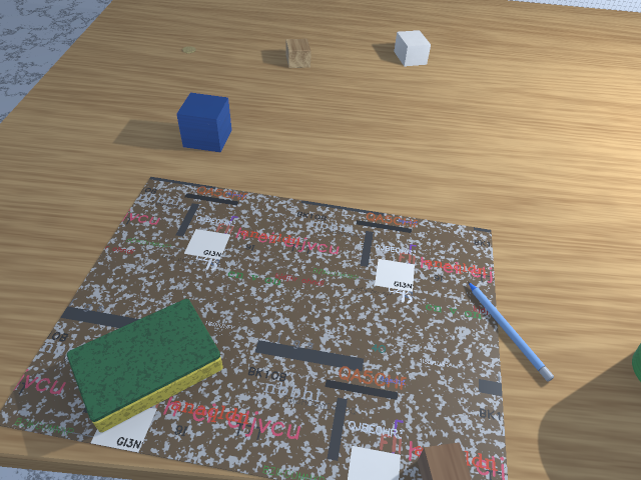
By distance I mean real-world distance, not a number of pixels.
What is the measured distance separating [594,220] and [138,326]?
512 mm

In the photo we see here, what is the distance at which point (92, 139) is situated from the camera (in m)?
0.655

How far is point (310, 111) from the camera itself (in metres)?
0.720

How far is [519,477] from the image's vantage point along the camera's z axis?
0.390 metres

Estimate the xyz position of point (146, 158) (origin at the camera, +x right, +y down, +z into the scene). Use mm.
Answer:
(-215, -101, 634)

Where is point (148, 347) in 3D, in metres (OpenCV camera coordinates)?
(-0.143, 0.089, 0.425)

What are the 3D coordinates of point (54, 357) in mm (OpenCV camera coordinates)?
(-230, 102, 445)

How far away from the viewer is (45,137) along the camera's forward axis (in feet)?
2.145

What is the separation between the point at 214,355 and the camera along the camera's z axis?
16.61 inches

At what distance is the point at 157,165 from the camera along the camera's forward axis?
0.626 m

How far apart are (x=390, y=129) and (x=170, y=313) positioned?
402mm

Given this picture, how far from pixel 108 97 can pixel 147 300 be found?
37.2cm

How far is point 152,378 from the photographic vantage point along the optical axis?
1.333ft

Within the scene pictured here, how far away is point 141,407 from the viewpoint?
40.8cm

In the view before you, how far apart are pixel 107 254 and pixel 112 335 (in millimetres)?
123

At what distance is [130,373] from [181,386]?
42 mm

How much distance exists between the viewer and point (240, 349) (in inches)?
17.98
